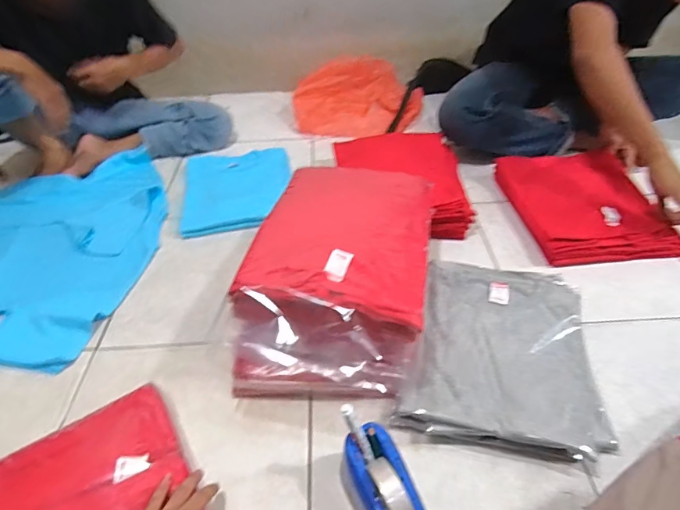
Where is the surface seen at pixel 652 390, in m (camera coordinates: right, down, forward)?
(0.510, 0.220, 0.722)

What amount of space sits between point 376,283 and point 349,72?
1041 millimetres

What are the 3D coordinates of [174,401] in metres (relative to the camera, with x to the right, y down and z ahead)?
(-0.266, 0.236, 0.713)

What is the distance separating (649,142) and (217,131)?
1075mm

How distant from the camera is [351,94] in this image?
143.0 cm

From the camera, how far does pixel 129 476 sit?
1.940 feet

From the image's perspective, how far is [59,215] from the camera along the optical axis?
106.7cm

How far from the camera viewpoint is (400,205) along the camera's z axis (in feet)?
2.651

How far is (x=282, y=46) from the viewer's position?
1.455 meters

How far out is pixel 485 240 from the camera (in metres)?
1.016

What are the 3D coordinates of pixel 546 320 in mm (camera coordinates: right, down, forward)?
(361, 115, 775)

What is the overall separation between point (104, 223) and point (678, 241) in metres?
1.283

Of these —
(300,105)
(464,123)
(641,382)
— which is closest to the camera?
(641,382)

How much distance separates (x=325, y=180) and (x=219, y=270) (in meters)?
0.319

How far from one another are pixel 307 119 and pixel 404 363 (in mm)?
982

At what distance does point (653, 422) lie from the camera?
26.59 inches

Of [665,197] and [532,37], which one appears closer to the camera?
[665,197]

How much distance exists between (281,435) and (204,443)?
0.116m

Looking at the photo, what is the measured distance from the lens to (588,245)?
0.901 metres

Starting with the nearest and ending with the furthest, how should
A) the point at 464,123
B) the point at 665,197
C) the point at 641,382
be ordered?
the point at 641,382
the point at 665,197
the point at 464,123

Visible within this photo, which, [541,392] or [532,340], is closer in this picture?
[541,392]

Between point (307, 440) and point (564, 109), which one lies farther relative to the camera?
point (564, 109)

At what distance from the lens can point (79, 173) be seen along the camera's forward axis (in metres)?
1.205
